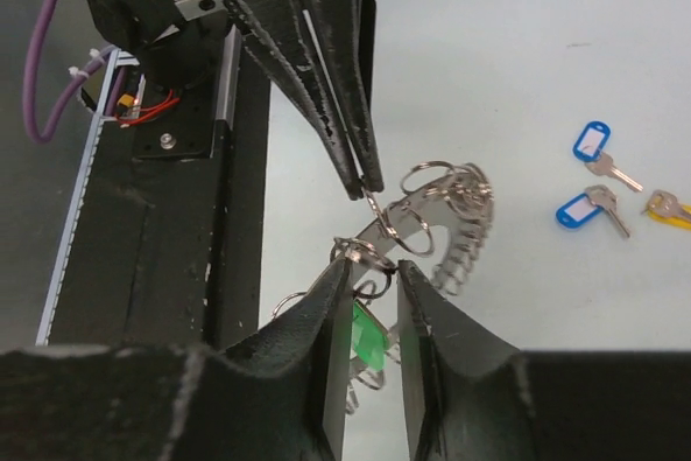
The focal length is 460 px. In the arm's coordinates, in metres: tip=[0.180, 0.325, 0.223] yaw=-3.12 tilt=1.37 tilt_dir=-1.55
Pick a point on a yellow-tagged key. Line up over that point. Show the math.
Yellow-tagged key: at (690, 209)
Spot straight below the gripper: (378, 373)
Error right in the picture ≈ 0.265 m
Error up in the picture ≈ 0.127 m
Picture right, in the arm's axes = (cos(yaw), sin(yaw)) = (cos(-3.12), sin(-3.12)) = (-1.000, -0.022)
Picture up, in the arm's axes = (-sin(yaw), cos(yaw)) = (0.022, -1.000)
Move = error right · picture right + error up · picture up = 0.265 · (-1.000, -0.022) + 0.127 · (0.022, -1.000) = (-0.262, -0.133) m
Target = tip + move = (0.180, 0.325) + (-0.262, -0.133) = (-0.082, 0.192) m
Length of the move = √((-0.262)² + (-0.133)²) = 0.294 m
Lined up before moving (within 0.02 m)? 0.294 ≥ 0.02, so no
